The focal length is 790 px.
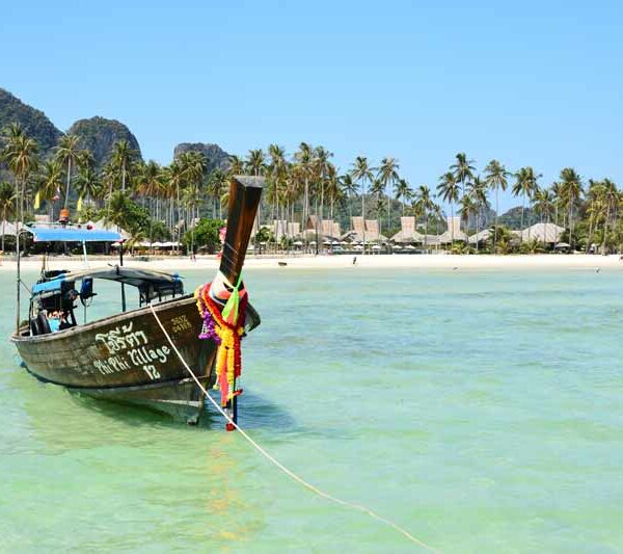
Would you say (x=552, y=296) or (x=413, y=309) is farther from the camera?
(x=552, y=296)

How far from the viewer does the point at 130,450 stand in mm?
10312

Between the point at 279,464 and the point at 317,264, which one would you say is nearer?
the point at 279,464

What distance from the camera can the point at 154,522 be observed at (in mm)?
7934

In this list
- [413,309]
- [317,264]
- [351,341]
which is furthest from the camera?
[317,264]

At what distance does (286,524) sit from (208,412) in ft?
14.9

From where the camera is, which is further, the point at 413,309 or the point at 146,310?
the point at 413,309

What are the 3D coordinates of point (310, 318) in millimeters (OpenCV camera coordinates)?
(-19, 1539, 29250)

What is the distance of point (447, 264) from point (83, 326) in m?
70.4

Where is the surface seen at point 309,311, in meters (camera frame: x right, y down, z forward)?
(-0.06, 1.40, 32.19)

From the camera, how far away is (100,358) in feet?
36.7

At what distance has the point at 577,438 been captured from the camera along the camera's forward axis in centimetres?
1128

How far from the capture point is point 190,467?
965cm

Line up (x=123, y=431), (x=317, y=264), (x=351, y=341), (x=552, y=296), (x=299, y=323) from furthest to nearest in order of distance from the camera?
(x=317, y=264) > (x=552, y=296) > (x=299, y=323) > (x=351, y=341) > (x=123, y=431)

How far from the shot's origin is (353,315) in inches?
1185

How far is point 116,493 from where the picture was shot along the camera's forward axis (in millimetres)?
8758

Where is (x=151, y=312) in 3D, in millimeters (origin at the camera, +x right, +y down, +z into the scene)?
(-2059, 453, 10133)

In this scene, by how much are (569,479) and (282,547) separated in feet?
12.6

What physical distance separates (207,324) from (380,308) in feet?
79.0

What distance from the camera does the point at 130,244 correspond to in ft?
254

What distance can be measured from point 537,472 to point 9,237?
77.7 m

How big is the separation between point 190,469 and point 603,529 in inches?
185

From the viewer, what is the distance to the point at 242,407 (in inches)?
520
